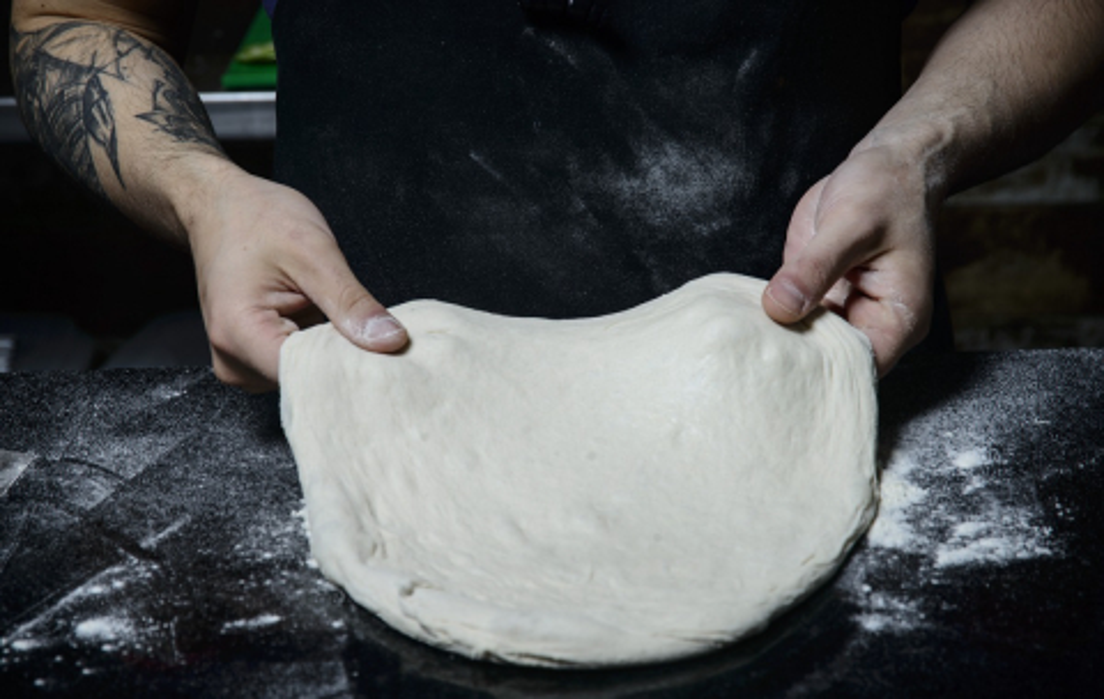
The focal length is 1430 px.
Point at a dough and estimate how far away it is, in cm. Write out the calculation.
Position in the image: (585, 472)
Edges: (304, 486), (870, 458)
Size in pixels = sqrt((870 - 304)^2 + (486 - 458)^2) = 567 px
True size: about 32.0 cm
Depth = focal length * true size / size in pixels = 1430 * 32.0 / 567 = 80.7 cm
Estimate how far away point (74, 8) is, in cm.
104.4
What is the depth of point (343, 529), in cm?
75.2
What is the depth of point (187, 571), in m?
0.770
